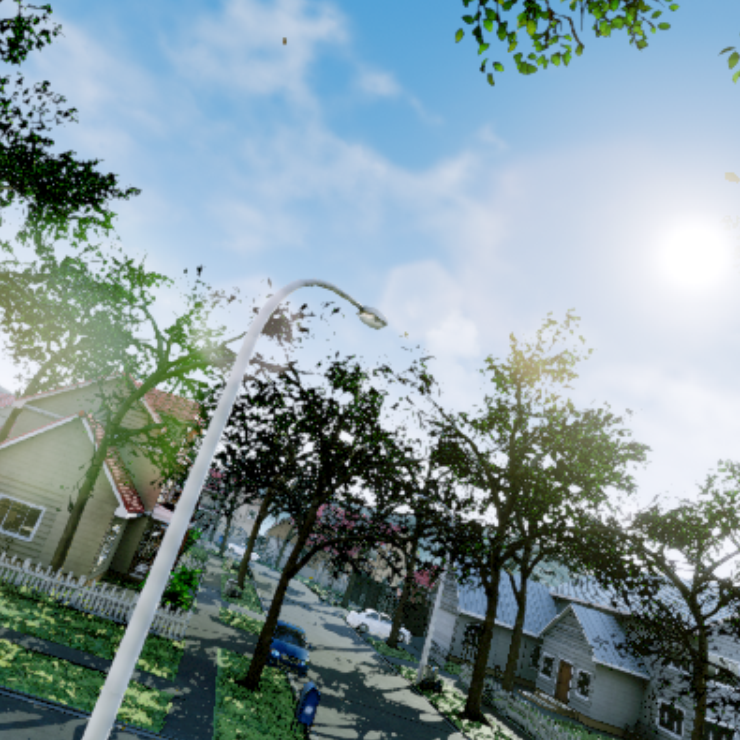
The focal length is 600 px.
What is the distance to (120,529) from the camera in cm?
2885

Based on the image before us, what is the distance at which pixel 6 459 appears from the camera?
2528 cm

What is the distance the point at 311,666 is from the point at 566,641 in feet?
63.2

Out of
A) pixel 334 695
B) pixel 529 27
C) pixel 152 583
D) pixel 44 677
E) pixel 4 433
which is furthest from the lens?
pixel 4 433

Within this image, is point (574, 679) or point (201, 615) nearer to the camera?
point (201, 615)

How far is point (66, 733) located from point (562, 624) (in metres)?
34.1

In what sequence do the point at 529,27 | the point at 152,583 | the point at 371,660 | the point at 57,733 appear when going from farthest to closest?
the point at 371,660
the point at 57,733
the point at 529,27
the point at 152,583

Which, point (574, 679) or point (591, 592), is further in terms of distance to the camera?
point (591, 592)

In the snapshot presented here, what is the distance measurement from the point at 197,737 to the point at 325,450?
894 centimetres

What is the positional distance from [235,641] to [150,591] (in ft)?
69.6

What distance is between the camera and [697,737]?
25011mm

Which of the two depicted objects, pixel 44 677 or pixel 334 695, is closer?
pixel 44 677

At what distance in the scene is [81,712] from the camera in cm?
1391

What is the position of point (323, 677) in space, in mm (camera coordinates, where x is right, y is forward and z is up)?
(-2022, 25874, -12392)

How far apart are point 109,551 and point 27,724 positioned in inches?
651

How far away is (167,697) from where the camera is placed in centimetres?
1671

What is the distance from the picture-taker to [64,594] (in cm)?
2247

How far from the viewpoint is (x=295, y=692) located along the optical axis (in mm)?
21622

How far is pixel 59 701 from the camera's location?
552 inches

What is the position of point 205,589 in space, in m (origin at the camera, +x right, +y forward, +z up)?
(-10.22, 37.80, -13.16)

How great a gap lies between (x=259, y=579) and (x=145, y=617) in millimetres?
51893

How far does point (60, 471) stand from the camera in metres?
25.7

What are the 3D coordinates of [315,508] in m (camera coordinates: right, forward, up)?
(-1.96, 21.37, -4.69)
